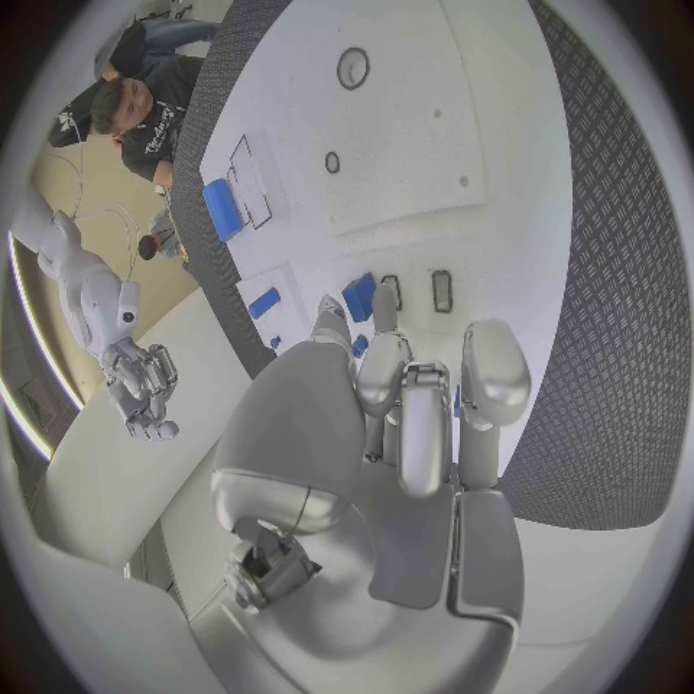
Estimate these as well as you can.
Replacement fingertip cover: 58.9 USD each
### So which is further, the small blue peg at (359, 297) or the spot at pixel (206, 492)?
the spot at pixel (206, 492)

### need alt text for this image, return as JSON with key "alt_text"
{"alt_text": "Fisheye view of a metallic robot hand over a white table with blue blocks, with another robot hand and people in the background"}

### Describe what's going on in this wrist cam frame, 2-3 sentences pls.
A silvery robot hand reaches over a white work surface with several blue blocks and some dark-outlined holes or recesses. A second robot hand is visible at the left. People in dark shirts are in the background at the upper left.

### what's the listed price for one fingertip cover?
The fingertip cover is listed at 58.9 USD each.

